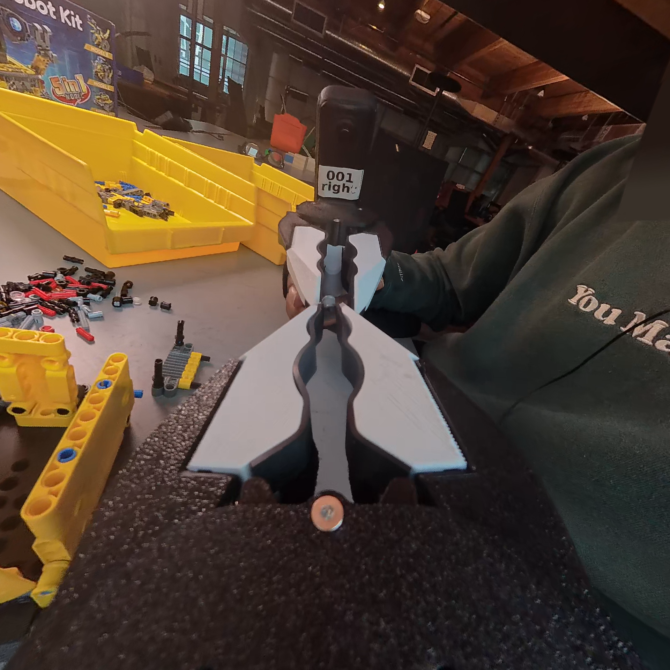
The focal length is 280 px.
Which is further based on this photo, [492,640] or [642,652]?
[642,652]

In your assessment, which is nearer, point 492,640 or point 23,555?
point 492,640

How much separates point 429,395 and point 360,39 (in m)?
6.656

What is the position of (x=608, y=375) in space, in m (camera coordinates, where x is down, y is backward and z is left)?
(0.026, -0.180, -0.175)

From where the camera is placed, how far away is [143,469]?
0.206 feet

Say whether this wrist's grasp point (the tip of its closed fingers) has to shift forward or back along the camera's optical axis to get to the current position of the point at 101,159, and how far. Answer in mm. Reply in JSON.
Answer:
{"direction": "forward", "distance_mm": 306}

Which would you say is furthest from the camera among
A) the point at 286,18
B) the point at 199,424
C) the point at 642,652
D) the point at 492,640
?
the point at 286,18

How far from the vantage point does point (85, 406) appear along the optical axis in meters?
0.111

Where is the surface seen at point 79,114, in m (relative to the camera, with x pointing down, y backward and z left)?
(-0.324, -0.412, 0.376)

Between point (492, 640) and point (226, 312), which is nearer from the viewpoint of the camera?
point (492, 640)

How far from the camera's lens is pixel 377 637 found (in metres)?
0.039

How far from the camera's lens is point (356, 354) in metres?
0.100

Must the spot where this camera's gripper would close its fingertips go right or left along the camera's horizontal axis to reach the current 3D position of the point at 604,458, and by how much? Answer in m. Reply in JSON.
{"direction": "right", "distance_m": 0.154}

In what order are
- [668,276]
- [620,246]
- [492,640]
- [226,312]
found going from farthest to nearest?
[226,312] > [620,246] > [668,276] > [492,640]

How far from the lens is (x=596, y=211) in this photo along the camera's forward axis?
0.237 meters

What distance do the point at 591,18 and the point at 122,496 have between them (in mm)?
5004

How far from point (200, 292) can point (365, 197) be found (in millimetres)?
1257

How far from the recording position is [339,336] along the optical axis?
0.438 ft

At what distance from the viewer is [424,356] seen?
0.373m

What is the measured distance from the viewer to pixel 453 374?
30.1cm

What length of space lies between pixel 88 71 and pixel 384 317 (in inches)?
26.26

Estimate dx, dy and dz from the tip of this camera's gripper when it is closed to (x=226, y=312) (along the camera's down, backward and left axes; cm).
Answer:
(-1.0, -16.2, 12.2)

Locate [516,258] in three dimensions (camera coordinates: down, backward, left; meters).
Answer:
(-0.093, -0.342, -0.220)

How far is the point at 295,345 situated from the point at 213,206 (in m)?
0.438

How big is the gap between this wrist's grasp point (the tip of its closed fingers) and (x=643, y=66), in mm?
5214

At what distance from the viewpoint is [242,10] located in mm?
3835

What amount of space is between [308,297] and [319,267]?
0.025 meters
